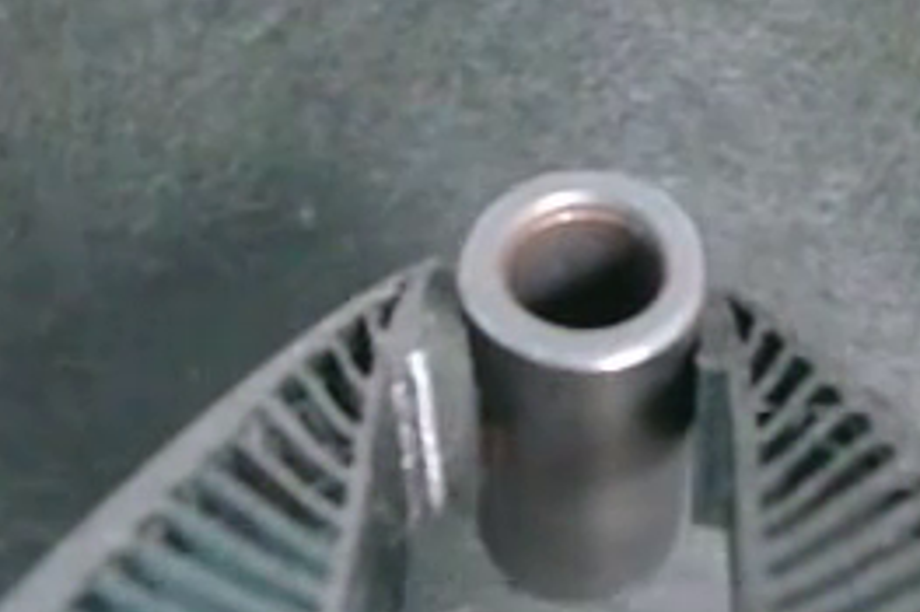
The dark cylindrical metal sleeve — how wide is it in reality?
about 17mm

